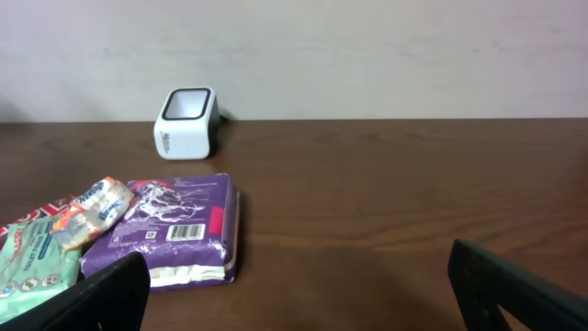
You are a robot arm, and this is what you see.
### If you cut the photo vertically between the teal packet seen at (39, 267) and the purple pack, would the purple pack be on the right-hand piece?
Yes.

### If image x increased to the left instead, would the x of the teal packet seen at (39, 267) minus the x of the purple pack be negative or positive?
Positive.

